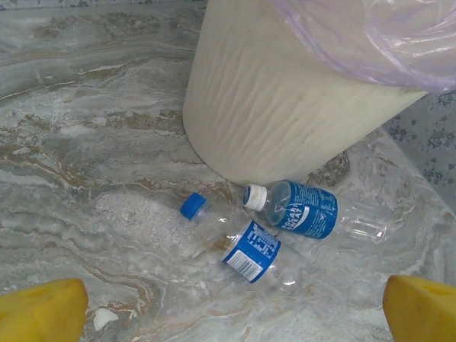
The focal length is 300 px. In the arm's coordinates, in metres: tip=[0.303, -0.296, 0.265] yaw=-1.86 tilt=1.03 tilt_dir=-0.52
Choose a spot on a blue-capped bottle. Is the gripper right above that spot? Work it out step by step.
Blue-capped bottle: pixel (241, 246)
Spot straight below the gripper: (143, 337)
Error right in the picture ≈ 0.081 m
Error up in the picture ≈ 0.085 m
Picture right, in the arm's axes = (cos(yaw), sin(yaw)) = (cos(-1.86), sin(-1.86)) = (-0.285, -0.958)
Picture up, in the arm's axes = (-sin(yaw), cos(yaw)) = (0.958, -0.285)
Move = error right × picture right + error up × picture up = 0.081 × (-0.285, -0.958) + 0.085 × (0.958, -0.285) = (0.058, -0.102) m
Target = tip + move = (0.303, -0.296) + (0.058, -0.102) = (0.361, -0.398) m
Distance to move = √(0.058² + (-0.102)²) = 0.117 m
Lined up (within 0.02 m)? 0.117 ≥ 0.02, so no
